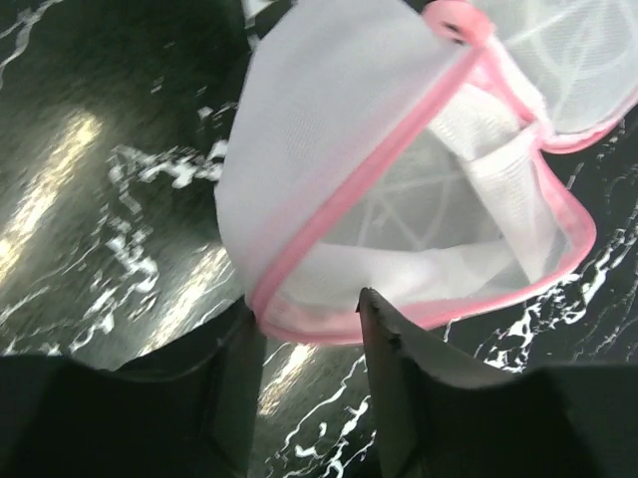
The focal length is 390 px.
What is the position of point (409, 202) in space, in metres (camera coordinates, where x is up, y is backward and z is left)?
(0.023, -0.219, -0.050)

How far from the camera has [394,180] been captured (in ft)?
0.700

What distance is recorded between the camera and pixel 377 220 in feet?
0.711

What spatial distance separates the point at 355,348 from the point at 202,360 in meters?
0.184

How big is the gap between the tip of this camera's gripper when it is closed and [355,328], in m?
0.027

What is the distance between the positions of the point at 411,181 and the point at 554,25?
0.120 meters

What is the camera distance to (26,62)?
15.3 cm

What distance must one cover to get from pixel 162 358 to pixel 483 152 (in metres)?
0.181

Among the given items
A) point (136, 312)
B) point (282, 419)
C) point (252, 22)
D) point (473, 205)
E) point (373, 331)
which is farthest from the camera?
point (282, 419)

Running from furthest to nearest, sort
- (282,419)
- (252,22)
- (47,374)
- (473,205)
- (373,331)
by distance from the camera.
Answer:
1. (282,419)
2. (473,205)
3. (252,22)
4. (373,331)
5. (47,374)

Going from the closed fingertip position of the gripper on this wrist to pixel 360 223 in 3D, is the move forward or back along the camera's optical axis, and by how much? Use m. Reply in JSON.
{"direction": "forward", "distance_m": 0.064}

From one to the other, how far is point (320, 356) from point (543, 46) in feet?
0.732

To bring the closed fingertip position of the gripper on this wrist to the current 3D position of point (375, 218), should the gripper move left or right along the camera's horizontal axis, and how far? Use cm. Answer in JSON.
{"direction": "right", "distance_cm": 3.2}

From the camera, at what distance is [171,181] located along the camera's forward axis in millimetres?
183

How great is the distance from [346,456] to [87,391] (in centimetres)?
28.1

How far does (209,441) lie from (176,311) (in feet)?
0.482

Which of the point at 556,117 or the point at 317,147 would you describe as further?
the point at 556,117

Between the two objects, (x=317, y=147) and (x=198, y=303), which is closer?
(x=317, y=147)

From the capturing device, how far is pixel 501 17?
8.08 inches

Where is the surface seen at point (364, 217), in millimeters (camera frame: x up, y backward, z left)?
(14, -214, -24)

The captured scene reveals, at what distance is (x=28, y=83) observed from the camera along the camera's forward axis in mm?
155

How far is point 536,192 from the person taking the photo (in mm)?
211

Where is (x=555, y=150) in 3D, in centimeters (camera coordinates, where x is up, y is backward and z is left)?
(5.6, -23.4, -14.3)

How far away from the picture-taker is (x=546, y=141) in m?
0.226

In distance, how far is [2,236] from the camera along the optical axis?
6.67 inches

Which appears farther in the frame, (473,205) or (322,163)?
(473,205)

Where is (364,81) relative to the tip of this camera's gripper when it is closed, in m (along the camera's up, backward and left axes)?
(0.082, -0.001, -0.019)
